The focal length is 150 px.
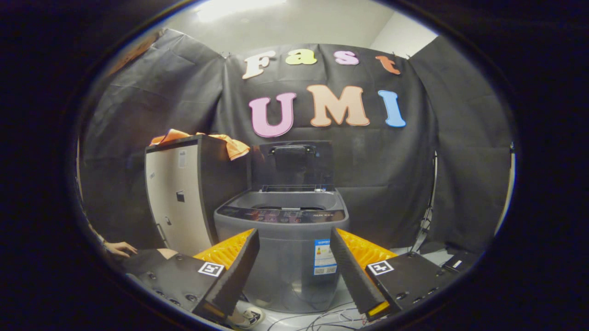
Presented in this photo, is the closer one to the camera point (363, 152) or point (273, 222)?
point (273, 222)

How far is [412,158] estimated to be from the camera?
0.724m

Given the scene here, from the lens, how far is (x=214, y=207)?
0.405m

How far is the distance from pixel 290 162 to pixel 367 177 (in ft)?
1.474

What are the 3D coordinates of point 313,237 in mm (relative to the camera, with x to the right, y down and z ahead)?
(33, 173, 315)

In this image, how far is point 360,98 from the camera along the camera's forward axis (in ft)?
2.363

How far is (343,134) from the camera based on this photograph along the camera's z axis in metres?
0.761

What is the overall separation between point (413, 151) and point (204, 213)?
3.511 ft

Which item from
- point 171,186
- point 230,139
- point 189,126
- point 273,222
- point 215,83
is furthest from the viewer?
point 215,83

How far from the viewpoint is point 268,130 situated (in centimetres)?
82.5

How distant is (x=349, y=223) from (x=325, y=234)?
2.56 inches

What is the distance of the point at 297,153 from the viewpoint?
0.593m

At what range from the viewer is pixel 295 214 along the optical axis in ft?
1.233

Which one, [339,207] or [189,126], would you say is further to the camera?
[189,126]

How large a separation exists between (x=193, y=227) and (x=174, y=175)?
0.208 m

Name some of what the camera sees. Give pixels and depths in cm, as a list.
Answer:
- orange clothes [232,145]: 50.0 cm
- washing machine [281,238]: 31.7 cm
- raised lid [291,163]: 60.5 cm
- cabinet [177,197]: 37.3 cm

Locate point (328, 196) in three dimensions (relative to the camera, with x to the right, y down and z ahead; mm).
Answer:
(104, 101, 521)

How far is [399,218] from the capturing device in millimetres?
773
